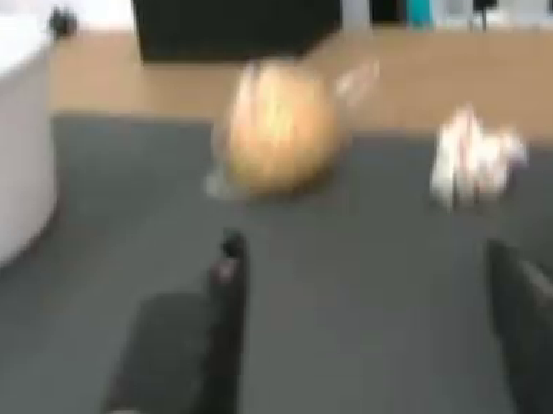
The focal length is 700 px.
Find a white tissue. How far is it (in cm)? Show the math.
Pixel: (479, 157)
Opposite edges: (438, 145), (507, 184)
Span in the image = √((507 - 438)² + (184 - 145)²) = 79 px
Physical span ≈ 4.7 cm
Depth = focal length × physical span / span in the image = 700 × 4.7 / 79 = 41.6 cm
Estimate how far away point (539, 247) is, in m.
0.38
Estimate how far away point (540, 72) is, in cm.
58.7
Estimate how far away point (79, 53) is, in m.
0.88
